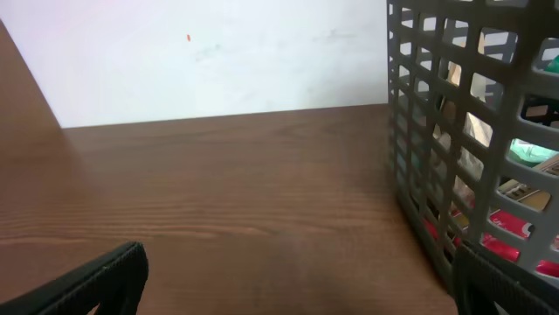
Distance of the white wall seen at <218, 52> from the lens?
56.0 cm.
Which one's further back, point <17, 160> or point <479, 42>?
Point <17, 160>.
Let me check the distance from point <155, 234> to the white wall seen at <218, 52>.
37.1 cm.
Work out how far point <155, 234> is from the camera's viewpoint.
34.4 cm.
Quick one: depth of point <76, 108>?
63.4 cm.
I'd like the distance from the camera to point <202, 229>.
34.3 cm.
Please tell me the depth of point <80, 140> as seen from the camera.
59.5 cm.
